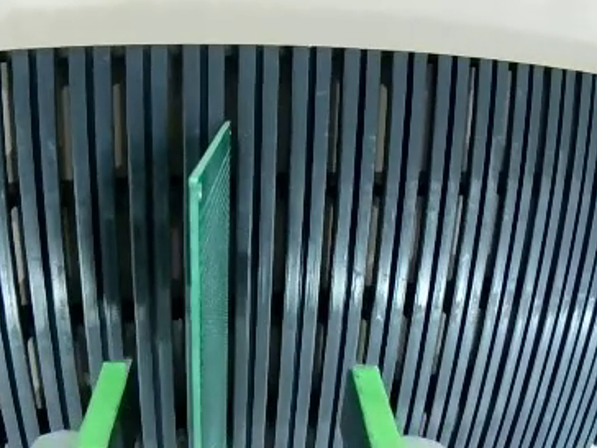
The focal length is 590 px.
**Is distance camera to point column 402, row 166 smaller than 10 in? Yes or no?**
yes

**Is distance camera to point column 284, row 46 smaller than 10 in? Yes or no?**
yes

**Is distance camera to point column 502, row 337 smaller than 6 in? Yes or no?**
no

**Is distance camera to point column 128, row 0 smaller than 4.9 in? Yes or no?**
no

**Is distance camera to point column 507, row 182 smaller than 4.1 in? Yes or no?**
no

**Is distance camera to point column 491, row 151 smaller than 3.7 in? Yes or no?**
no

